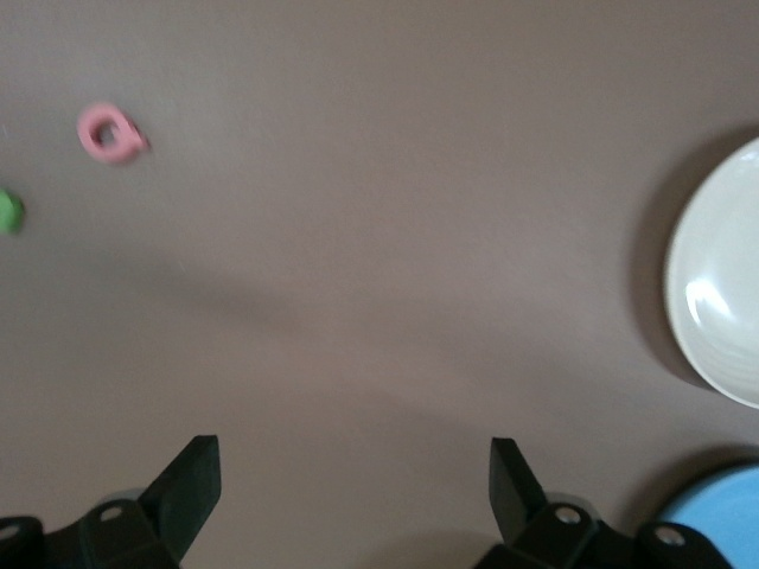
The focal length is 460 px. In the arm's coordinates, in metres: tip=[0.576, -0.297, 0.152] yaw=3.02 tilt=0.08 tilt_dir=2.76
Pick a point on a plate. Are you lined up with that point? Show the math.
Plate: at (713, 260)
Spot straight below the gripper: (351, 354)
Gap right in the image ≈ 0.255 m
Gap up in the image ≈ 0.061 m
Image right, in the arm's axes = (cos(yaw), sin(yaw)) = (cos(3.02), sin(3.02)) = (-0.993, 0.121)
Image up, in the arm's axes = (-sin(yaw), cos(yaw)) = (-0.121, -0.993)
Move = gap right × image right + gap up × image up = 0.255 × (-0.993, 0.121) + 0.061 × (-0.121, -0.993) = (-0.261, -0.030) m
New position = tip + move = (0.576, -0.297) + (-0.261, -0.030) = (0.315, -0.327) m
Distance to move = √((-0.261)² + (-0.030)²) = 0.263 m
Lined up (within 0.02 m)? 0.263 ≥ 0.02, so no
